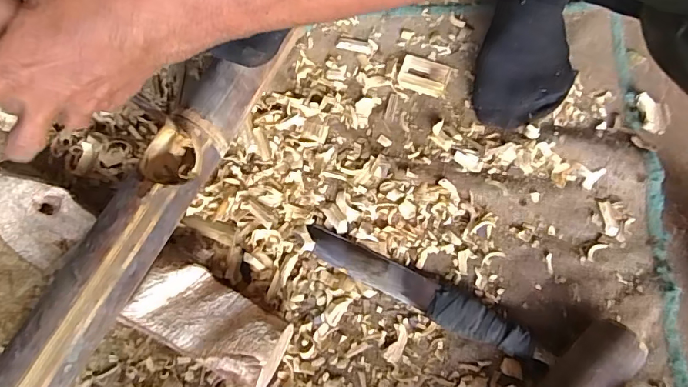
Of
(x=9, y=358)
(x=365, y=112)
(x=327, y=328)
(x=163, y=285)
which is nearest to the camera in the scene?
(x=9, y=358)

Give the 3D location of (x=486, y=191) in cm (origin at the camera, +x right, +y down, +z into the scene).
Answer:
(15.0, -0.2, 49.1)

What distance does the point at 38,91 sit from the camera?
29.2 centimetres

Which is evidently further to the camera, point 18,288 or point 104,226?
point 18,288

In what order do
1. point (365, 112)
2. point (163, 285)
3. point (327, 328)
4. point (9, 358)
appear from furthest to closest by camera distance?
point (365, 112)
point (327, 328)
point (163, 285)
point (9, 358)

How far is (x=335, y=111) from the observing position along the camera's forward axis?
518mm

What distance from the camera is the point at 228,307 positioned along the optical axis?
41.8 cm

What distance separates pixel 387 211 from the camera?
1.598 feet

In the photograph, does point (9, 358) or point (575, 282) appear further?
point (575, 282)

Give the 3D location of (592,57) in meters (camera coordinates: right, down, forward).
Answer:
(0.280, -0.154, 0.532)

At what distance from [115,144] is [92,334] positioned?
206mm

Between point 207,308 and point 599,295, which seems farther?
point 599,295

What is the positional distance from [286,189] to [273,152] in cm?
4.4

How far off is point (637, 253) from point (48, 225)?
582 millimetres

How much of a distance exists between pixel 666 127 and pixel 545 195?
6.30 inches

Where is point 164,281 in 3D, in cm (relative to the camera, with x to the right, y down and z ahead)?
(-16.3, 8.1, 41.2)

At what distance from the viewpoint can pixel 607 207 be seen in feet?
1.601

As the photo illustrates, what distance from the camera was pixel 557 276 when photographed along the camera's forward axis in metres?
0.473

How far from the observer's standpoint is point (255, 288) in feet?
1.508

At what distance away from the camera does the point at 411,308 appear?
461 millimetres

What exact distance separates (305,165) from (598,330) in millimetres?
328

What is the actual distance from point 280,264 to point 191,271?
3.49 inches

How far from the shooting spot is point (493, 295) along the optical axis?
0.466 meters
